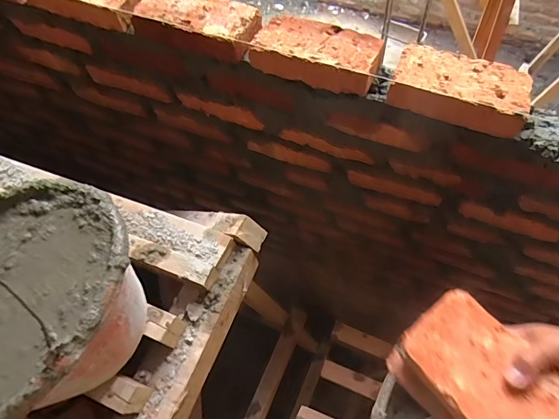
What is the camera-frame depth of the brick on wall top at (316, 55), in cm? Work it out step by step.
Edges: (252, 38), (377, 72)
Actual span across the view ~ 20.6 cm
Span in pixels = sqrt((377 - 252)**2 + (72 - 38)**2) = 130 px
Focal length ~ 380 px
Depth = focal length * actual span / span in pixels = 380 * 20.6 / 130 = 60.2 cm
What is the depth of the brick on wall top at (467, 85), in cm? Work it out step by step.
Edges: (395, 69), (530, 110)
Actual span across the view ~ 21.4 cm
Span in pixels = sqrt((530 - 395)**2 + (110 - 69)**2) = 141 px
Depth = focal length * actual span / span in pixels = 380 * 21.4 / 141 = 57.7 cm
